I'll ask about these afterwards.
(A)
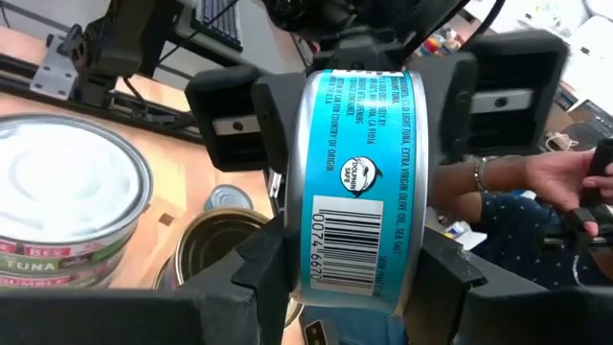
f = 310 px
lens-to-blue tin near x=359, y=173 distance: 7.6 cm
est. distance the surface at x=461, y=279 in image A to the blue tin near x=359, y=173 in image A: 3.2 cm
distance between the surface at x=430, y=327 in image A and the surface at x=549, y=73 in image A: 14.4 cm
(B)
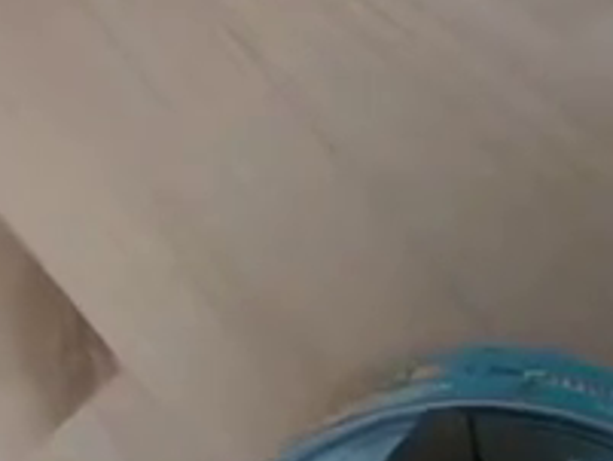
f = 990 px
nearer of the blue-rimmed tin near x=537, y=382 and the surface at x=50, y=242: the blue-rimmed tin near x=537, y=382
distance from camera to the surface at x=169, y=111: 14.7 cm
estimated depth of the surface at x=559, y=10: 13.0 cm
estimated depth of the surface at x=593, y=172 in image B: 13.1 cm
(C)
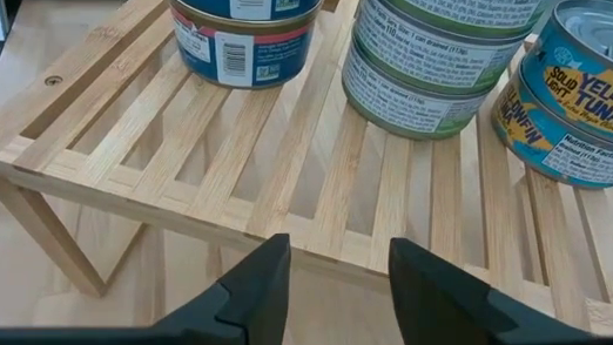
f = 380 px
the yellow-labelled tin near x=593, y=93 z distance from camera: 17.2 cm
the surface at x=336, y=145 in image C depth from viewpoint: 20.3 cm
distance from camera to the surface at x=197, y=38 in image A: 85.3 cm
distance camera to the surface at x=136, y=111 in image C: 19.9 cm
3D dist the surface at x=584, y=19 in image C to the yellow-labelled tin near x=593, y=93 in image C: 4.5 cm
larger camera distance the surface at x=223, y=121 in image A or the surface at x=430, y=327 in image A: the surface at x=223, y=121 in image A
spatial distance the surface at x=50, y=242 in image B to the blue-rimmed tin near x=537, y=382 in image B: 7.6 cm
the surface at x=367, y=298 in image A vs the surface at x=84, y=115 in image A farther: the surface at x=84, y=115 in image A
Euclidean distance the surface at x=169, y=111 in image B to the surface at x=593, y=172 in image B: 6.1 cm
